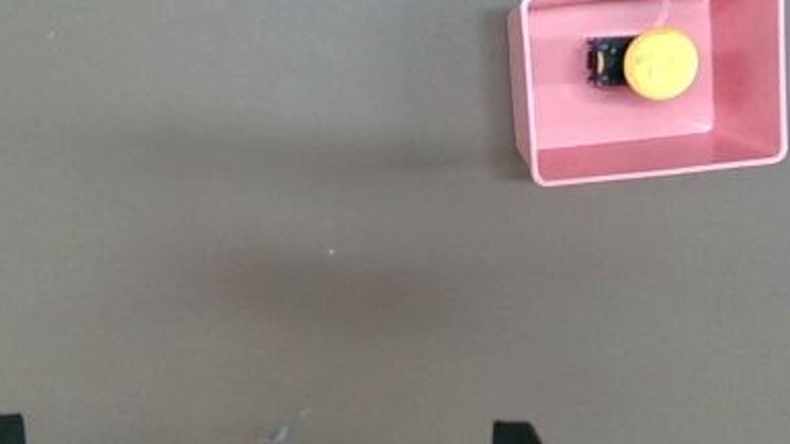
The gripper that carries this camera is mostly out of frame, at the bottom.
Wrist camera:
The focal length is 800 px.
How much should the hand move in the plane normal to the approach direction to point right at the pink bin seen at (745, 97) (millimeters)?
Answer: Move 272 millimeters right and 57 millimeters up.
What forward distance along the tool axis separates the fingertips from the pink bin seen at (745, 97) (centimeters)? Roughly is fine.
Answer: Close to 32 centimeters.
